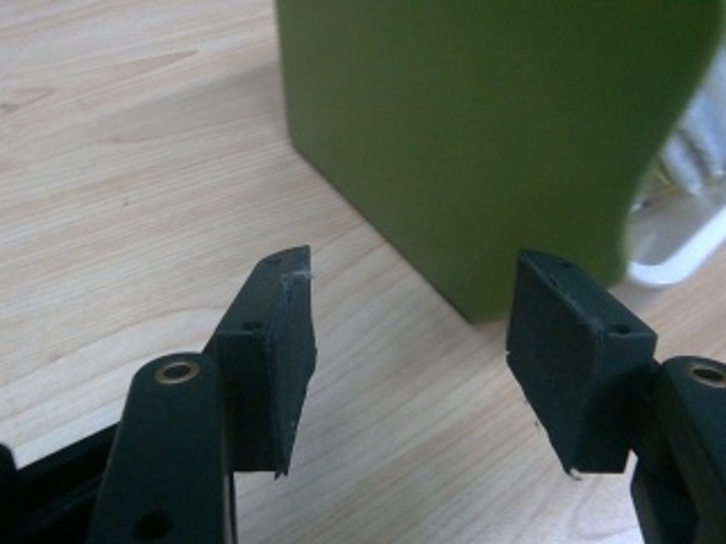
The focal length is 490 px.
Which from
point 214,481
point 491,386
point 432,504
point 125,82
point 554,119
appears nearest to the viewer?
point 214,481

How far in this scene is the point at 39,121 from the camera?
227mm

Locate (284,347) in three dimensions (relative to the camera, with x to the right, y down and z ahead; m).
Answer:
(-0.013, 0.012, 0.081)

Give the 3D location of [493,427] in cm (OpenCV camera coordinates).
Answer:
(4.2, 5.0, 15.8)

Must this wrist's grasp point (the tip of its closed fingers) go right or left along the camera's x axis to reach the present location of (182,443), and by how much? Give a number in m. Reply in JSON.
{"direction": "left", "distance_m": 0.032}

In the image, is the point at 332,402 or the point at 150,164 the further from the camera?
the point at 150,164

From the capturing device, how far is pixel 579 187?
0.366 feet

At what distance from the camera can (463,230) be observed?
15.4 centimetres

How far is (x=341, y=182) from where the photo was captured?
7.95 inches

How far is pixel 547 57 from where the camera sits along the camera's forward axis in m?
0.10

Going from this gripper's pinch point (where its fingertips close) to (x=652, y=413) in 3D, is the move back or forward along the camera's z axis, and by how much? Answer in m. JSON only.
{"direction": "back", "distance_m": 0.042}

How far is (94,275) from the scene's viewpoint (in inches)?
7.18

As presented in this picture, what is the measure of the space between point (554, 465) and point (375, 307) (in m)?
0.08

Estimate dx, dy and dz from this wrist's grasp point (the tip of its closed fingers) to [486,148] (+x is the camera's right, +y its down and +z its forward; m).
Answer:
(0.022, -0.040, 0.015)

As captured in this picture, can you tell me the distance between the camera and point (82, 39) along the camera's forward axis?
10.37 inches

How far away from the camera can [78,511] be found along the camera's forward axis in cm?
6.1

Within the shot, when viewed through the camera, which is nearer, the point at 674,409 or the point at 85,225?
the point at 674,409

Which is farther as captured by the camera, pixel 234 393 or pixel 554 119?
pixel 554 119

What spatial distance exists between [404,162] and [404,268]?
0.05 metres

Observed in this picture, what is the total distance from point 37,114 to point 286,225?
0.448ft

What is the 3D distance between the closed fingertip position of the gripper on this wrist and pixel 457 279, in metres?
0.06

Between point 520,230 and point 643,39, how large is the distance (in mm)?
54

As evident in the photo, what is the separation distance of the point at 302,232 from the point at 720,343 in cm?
16.3

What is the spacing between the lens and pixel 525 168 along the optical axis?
0.398 feet

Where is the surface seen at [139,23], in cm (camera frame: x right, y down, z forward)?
(-12.4, -13.8, 27.4)

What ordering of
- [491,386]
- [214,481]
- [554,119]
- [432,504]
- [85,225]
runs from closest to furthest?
[214,481], [554,119], [432,504], [491,386], [85,225]

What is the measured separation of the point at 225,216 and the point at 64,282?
0.06m
